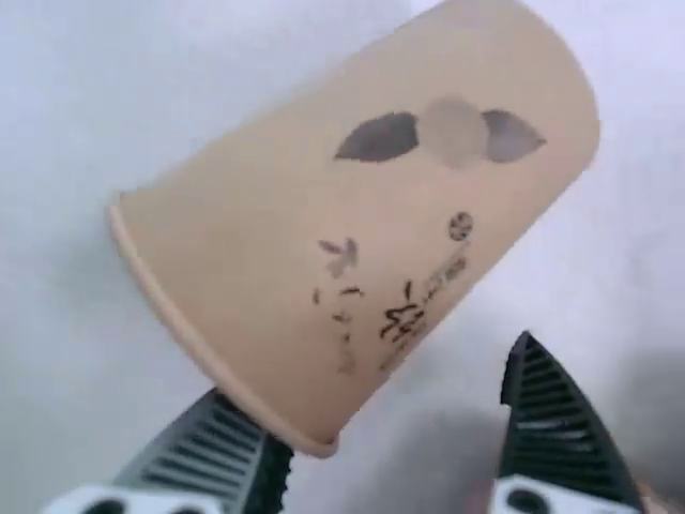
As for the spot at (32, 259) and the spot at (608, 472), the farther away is the spot at (32, 259).
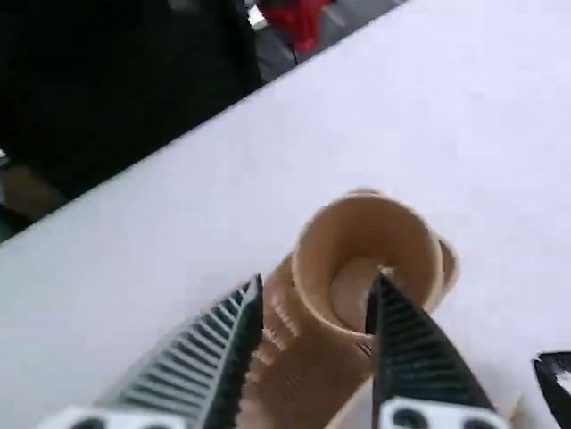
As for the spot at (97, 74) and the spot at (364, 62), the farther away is the spot at (97, 74).
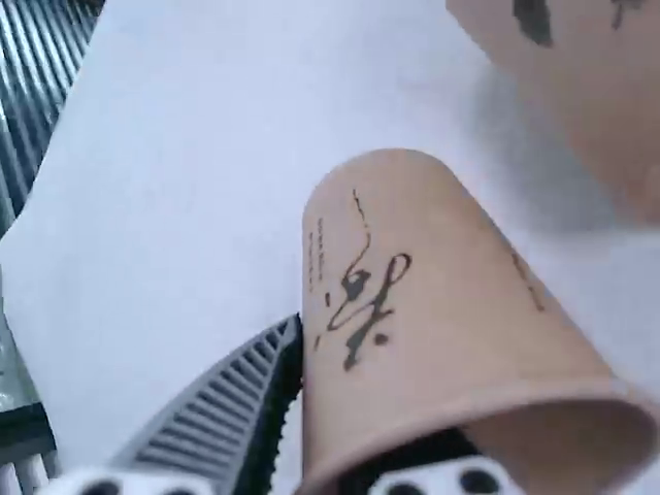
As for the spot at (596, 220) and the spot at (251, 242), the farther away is the spot at (251, 242).
